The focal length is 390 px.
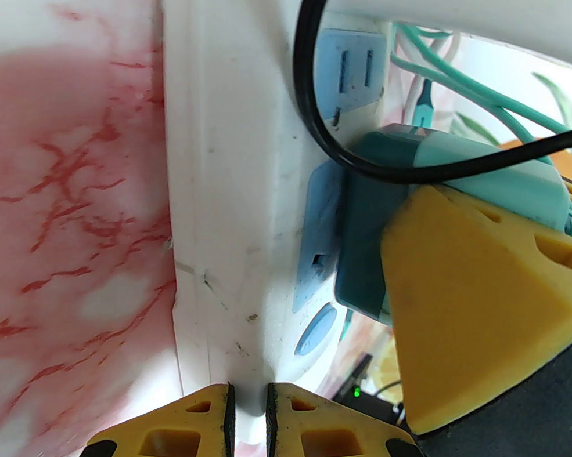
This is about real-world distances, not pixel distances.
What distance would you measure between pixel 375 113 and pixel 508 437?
0.224ft

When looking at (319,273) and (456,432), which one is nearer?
(456,432)

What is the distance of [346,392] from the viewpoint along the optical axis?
16.56 inches

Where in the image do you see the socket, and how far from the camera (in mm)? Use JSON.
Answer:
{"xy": [228, 184], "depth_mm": 67}

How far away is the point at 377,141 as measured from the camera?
74 millimetres

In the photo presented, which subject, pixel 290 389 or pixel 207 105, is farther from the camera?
pixel 290 389

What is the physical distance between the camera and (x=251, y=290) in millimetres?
74

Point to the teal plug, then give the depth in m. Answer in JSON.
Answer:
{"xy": [364, 242], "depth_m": 0.083}

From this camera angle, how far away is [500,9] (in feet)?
0.144

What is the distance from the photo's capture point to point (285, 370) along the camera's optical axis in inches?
3.68

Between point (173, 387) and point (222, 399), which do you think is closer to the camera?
point (222, 399)

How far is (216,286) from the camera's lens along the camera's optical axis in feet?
0.257

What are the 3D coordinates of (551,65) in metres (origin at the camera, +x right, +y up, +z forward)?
(0.476, 0.270, 0.510)

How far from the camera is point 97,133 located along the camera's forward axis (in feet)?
0.192

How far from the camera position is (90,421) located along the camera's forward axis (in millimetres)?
77

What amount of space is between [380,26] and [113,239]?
6.8 cm

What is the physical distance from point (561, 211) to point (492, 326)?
2.5 centimetres

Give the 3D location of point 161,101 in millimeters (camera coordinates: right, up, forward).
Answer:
(-23, 24, 69)

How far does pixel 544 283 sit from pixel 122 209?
2.79 inches
